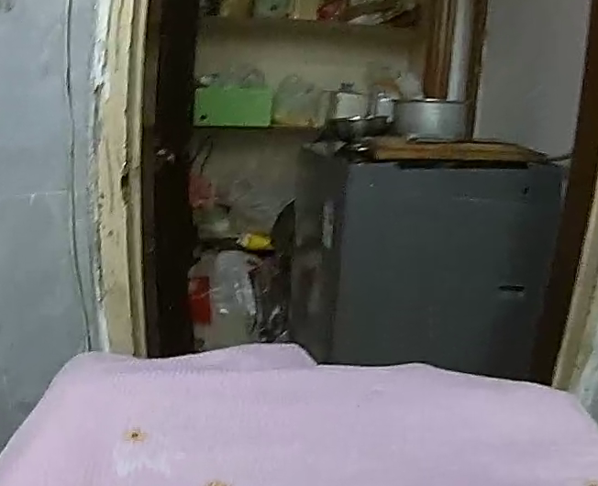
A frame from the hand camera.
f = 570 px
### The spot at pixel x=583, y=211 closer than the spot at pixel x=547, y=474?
no

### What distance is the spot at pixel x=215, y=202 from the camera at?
roughly 1903 mm

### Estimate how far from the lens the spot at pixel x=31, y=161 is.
roughly 668 mm

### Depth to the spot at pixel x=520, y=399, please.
roughly 451 mm

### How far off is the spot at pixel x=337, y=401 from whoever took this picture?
roughly 420 mm

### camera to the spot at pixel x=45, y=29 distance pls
roughly 629 mm

